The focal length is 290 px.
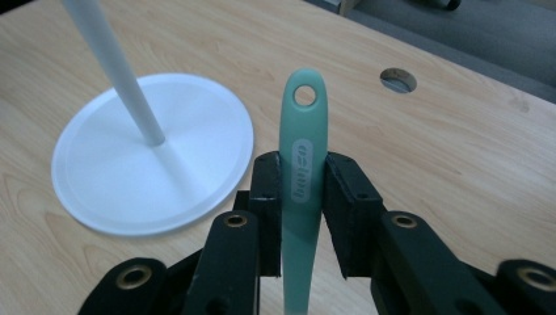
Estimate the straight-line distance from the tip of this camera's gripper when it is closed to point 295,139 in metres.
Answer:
0.021

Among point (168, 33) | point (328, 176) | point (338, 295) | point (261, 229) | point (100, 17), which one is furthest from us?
point (168, 33)

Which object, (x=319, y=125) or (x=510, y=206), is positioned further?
(x=510, y=206)

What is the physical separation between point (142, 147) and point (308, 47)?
266mm

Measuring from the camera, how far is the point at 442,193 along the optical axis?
295 millimetres

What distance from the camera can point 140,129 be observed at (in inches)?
10.99

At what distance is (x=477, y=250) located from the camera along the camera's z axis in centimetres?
26.4

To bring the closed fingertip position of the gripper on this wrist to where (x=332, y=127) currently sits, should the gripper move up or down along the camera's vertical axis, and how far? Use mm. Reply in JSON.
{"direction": "up", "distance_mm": 41}

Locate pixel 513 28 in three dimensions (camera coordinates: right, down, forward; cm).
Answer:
(124.0, -67.8, 148.9)

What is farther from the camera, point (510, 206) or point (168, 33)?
point (168, 33)

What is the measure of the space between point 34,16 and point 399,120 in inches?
21.93

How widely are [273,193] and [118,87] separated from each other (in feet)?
0.704

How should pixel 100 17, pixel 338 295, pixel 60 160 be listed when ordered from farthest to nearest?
pixel 60 160 → pixel 338 295 → pixel 100 17

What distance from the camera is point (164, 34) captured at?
42.2 centimetres

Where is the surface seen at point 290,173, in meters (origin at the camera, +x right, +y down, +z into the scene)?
(0.005, 0.006, 0.103)

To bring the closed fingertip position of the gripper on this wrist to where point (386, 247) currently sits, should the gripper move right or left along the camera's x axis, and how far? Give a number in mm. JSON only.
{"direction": "right", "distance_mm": 17}

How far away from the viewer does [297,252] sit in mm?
125

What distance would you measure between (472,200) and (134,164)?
1.143ft

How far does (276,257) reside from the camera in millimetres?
80

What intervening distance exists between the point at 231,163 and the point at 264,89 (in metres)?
0.122

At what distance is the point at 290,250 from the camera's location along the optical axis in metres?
0.124

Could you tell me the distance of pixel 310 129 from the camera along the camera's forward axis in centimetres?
9.4

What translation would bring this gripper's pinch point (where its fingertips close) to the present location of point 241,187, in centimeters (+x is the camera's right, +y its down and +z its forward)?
(-4.5, 2.4, 17.6)

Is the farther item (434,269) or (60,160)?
(60,160)

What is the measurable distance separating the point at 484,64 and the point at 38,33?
1619mm

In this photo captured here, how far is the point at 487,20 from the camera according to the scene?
1521 mm

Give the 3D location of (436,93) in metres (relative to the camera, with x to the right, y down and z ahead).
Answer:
(0.208, -0.083, 0.373)
